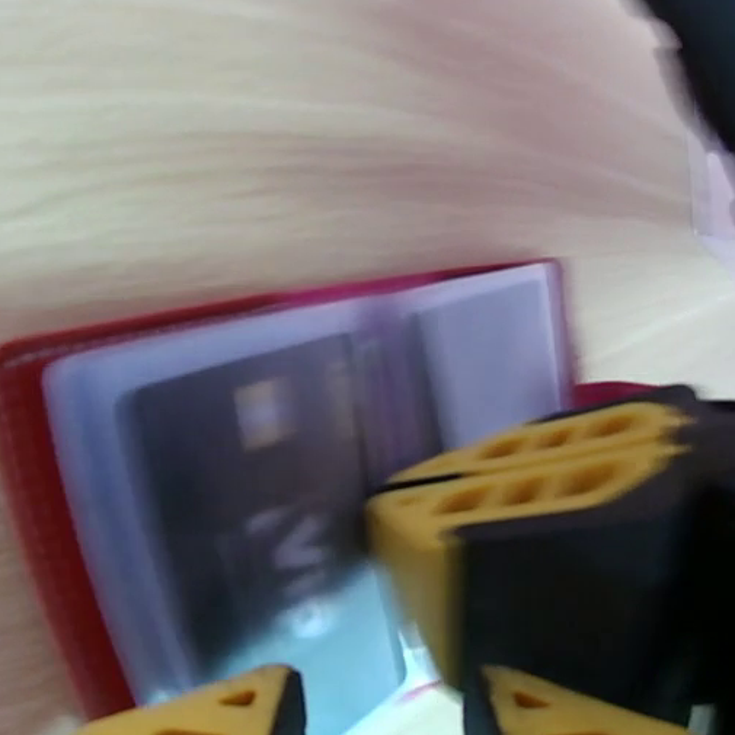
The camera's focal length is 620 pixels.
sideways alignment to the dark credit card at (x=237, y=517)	2.6 cm left
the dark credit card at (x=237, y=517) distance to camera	10.3 cm
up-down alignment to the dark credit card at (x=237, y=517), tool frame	1.7 cm up
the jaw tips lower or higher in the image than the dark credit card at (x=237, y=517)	lower
